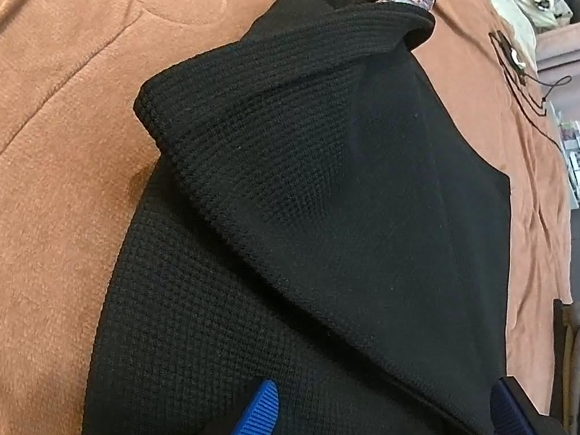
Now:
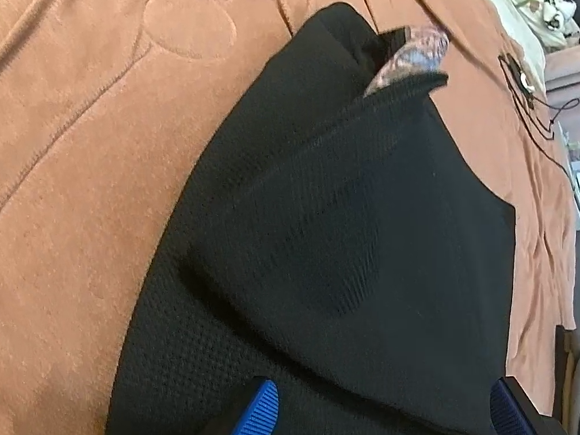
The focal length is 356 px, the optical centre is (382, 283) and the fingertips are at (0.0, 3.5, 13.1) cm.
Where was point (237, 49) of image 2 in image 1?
[227, 16]
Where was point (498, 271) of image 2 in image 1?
[493, 244]
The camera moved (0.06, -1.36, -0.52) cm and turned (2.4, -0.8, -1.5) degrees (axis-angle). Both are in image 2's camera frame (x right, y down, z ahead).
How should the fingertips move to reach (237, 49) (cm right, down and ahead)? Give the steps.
Match in image 1: (227, 16)
Lens distortion: too large to triangulate
Estimated depth ≈ 14.7 cm
Right of the camera ≈ -7.7 cm
Down from the camera ≈ -12.5 cm
From the fingertips = (right, down, depth) − fingertips = (-7.7, -12.5, 14.7) − (0.0, 3.5, 13.1) = (-7.7, -16.0, 1.6) cm
Would closing now pinch that exact spot? no
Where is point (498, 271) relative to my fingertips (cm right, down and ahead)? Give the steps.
Match in image 1: (493, 244)
Lens distortion: too large to triangulate
Estimated depth ≈ 32.9 cm
Right of the camera ≈ 11.1 cm
Down from the camera ≈ -1.1 cm
From the fingertips = (right, down, depth) − fingertips = (11.1, -1.1, 32.9) − (0.0, 3.5, 13.1) = (11.1, -4.6, 19.8) cm
Would closing now pinch that exact spot? no
